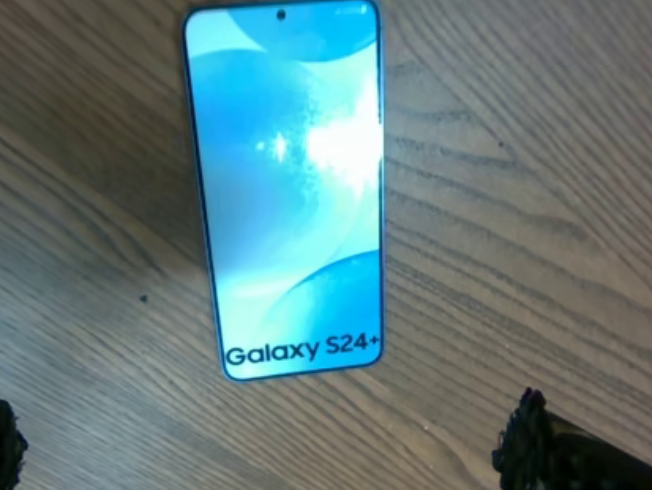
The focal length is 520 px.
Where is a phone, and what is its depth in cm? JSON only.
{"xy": [284, 71], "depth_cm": 19.4}
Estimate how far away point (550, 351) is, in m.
0.26
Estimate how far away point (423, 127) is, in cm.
21.6
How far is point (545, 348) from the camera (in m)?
0.26
